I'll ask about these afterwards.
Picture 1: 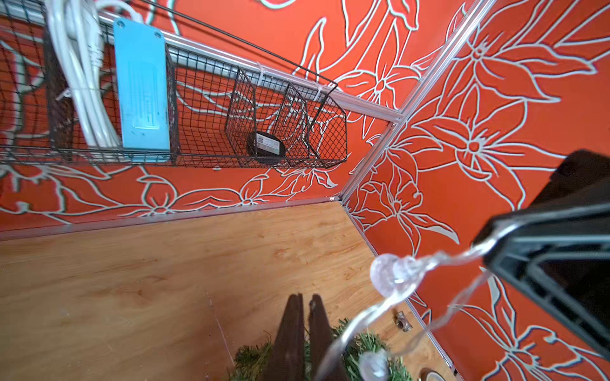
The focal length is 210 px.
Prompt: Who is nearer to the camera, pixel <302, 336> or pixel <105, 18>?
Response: pixel <302, 336>

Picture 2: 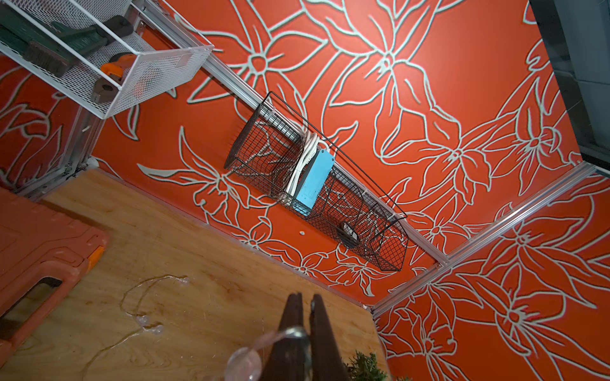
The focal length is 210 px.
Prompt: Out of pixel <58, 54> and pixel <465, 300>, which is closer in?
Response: pixel <58, 54>

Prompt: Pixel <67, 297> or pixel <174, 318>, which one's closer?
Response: pixel <67, 297>

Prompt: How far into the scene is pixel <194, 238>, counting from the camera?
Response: 60.5 centimetres

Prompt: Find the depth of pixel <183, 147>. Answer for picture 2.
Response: 56.3 centimetres

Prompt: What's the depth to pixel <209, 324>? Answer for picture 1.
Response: 43.5 centimetres

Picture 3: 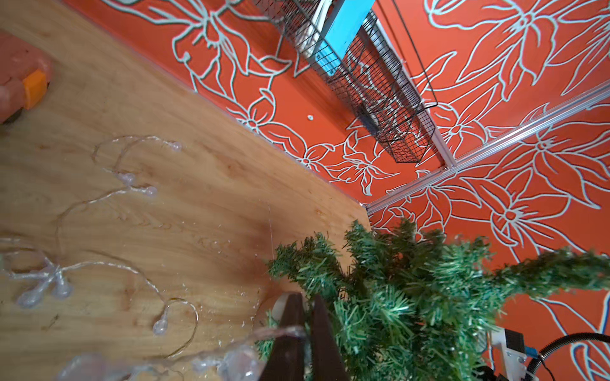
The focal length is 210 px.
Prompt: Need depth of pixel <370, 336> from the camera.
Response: 24.3 centimetres

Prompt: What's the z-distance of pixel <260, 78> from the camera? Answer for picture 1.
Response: 40.9 centimetres

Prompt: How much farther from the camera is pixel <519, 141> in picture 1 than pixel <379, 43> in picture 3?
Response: 7.4 centimetres

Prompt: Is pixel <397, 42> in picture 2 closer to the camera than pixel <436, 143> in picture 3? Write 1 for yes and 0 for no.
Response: 1

